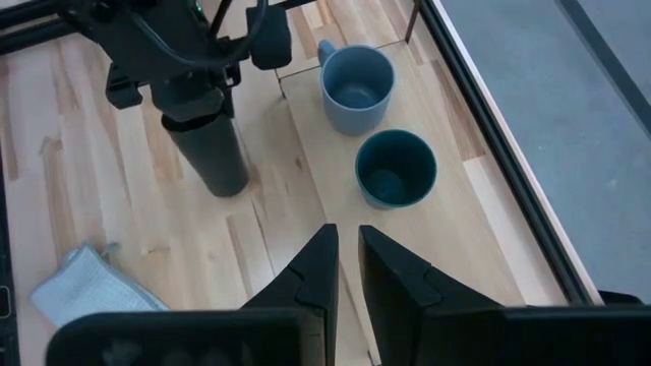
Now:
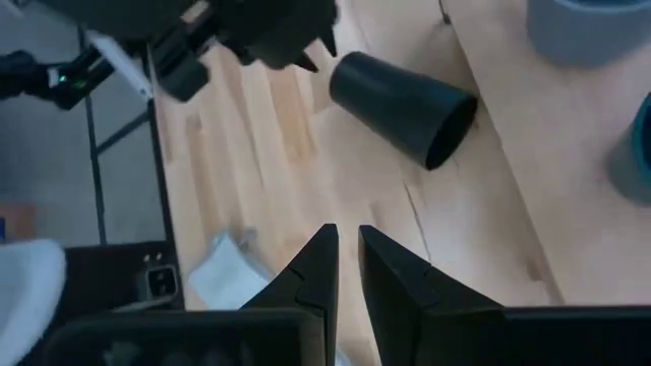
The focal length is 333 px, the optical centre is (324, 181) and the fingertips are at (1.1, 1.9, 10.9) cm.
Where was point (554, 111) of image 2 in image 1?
[338, 158]
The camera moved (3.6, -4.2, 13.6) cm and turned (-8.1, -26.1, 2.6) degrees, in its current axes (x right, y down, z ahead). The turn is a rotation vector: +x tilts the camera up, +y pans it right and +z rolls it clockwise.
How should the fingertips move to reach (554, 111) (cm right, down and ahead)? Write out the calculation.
Same point in image 1: (338, 158)
Lens distortion: too large to triangulate
Estimated depth ~ 25.3 cm
Right of the camera ~ 17.8 cm
Down from the camera ~ -5.4 cm
From the fingertips = (right, down, depth) - fingertips = (17.8, -5.4, 25.3) - (1.1, 1.9, 10.9) = (16.7, -7.3, 14.4) cm
If I closed now, would that point be between the fingertips? no
